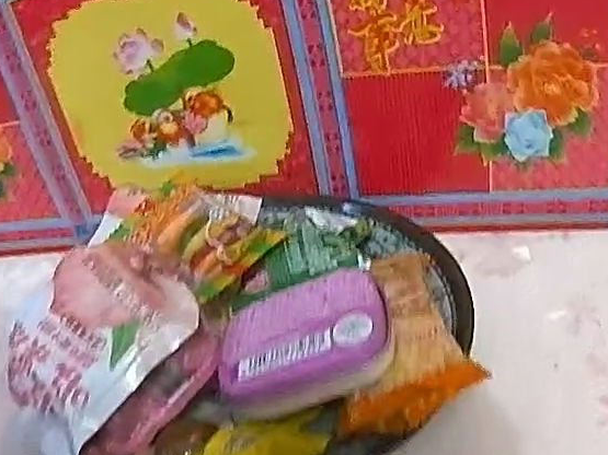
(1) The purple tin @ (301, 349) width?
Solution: I'd put it at 0.058 m.
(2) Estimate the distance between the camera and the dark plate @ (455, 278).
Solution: Looks like 0.256 m.
